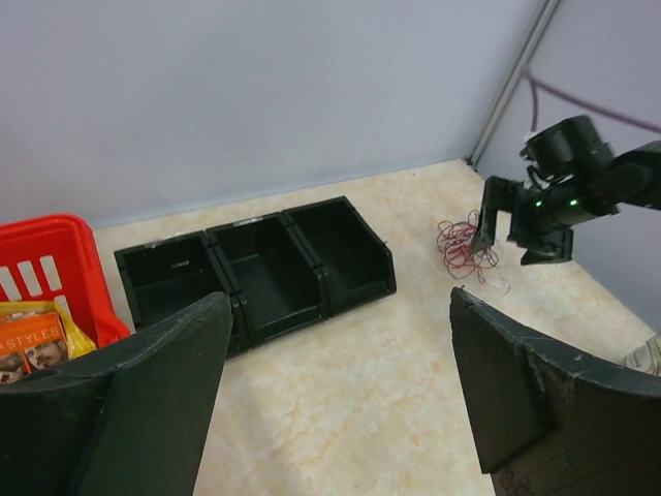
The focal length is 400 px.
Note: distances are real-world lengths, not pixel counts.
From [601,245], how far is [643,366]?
31.7cm

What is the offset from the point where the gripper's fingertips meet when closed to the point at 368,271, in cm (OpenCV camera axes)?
(5.3, 1.8, 52.1)

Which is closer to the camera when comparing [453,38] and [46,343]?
[46,343]

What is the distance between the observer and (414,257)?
2.404 ft

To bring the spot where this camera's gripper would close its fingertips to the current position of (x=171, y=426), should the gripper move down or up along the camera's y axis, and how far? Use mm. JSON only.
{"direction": "down", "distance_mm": 24}

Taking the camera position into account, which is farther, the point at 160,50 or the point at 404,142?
the point at 404,142

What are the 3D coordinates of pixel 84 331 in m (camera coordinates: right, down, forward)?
(-0.232, 0.076, 0.369)

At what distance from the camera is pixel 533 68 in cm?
85.7

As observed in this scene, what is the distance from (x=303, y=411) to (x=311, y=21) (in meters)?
0.553

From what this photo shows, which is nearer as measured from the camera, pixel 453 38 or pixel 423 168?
pixel 453 38

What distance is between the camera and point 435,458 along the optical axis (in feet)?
1.622

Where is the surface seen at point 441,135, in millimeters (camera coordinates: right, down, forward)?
(247, -263, 940)

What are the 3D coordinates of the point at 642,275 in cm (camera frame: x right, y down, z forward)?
(59.3, 5.2, 77.0)

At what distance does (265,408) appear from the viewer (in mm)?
499

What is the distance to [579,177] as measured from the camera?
0.468 meters

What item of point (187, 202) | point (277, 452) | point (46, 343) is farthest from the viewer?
point (187, 202)

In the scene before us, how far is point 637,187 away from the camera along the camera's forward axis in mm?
398

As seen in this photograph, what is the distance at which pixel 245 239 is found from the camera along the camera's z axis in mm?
624

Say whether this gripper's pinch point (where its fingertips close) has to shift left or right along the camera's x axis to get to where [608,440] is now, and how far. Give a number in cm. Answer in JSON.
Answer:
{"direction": "right", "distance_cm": 4.0}

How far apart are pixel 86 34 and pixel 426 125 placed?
647 millimetres

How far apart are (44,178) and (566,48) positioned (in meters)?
0.946

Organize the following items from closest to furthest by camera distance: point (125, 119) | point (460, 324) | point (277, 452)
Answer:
point (460, 324)
point (277, 452)
point (125, 119)

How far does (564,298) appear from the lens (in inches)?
28.75

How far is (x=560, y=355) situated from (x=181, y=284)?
22.90 inches

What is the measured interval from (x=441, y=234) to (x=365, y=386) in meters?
0.371

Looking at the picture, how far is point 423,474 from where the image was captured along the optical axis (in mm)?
479

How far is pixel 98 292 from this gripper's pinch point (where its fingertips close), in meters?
0.228
